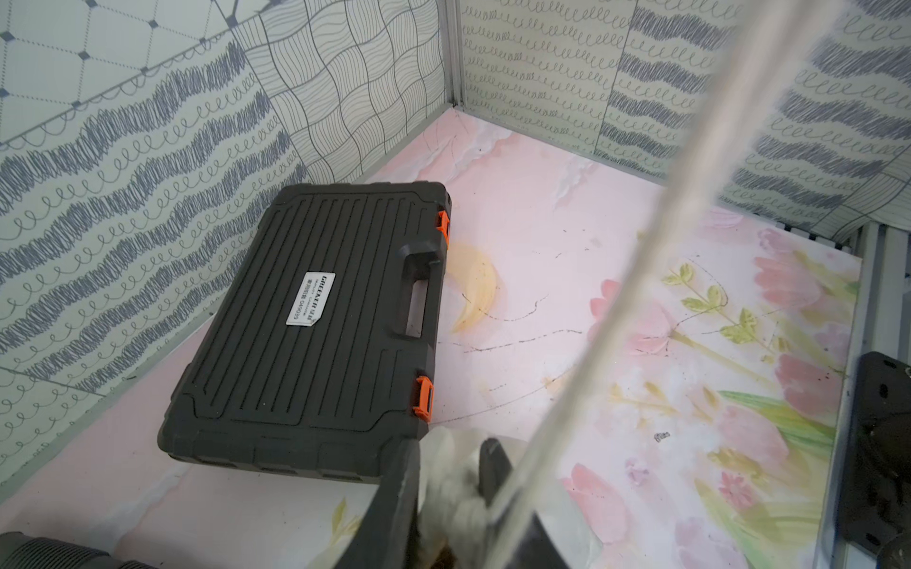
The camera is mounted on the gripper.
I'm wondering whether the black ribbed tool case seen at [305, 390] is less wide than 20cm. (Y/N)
N
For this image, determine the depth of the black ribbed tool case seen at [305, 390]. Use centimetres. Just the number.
33.1
